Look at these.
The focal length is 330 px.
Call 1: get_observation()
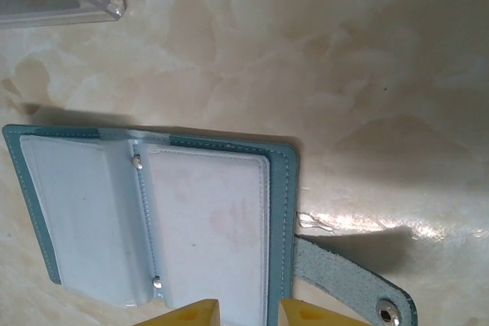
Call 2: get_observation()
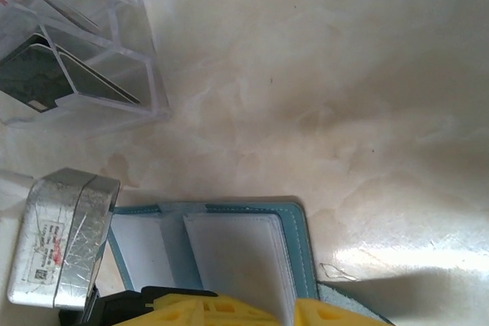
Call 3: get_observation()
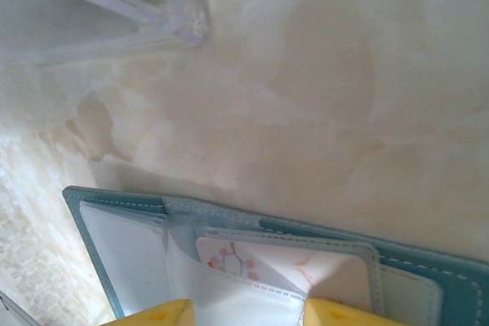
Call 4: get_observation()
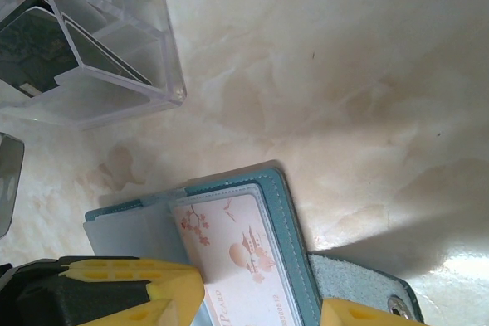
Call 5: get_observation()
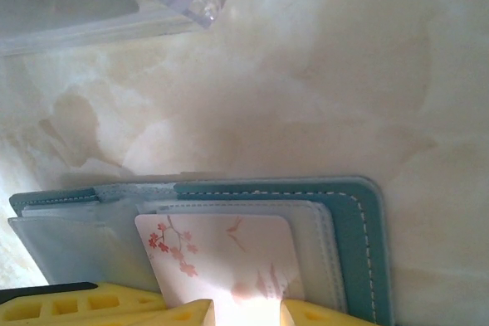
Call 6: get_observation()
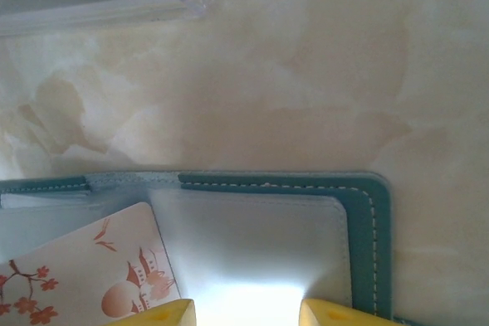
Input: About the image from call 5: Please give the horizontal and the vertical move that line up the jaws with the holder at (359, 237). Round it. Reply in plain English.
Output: 2 centimeters right and 3 centimeters up, roughly.
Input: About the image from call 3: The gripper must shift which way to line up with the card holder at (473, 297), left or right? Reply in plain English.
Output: Right, no doubt.
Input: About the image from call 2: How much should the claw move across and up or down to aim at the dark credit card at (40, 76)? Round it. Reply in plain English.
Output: 11 centimeters left and 5 centimeters up to line up with the dark credit card at (40, 76).
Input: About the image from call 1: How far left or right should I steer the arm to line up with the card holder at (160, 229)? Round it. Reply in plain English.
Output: My estimate is 4 centimeters left.
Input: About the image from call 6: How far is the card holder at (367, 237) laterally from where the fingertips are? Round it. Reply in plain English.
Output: It comes to 3 centimeters right.
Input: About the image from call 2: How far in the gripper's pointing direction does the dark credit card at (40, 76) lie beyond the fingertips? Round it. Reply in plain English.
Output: The dark credit card at (40, 76): 11 centimeters.
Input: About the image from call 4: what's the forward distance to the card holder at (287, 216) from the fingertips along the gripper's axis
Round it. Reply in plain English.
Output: Close to 5 centimeters.
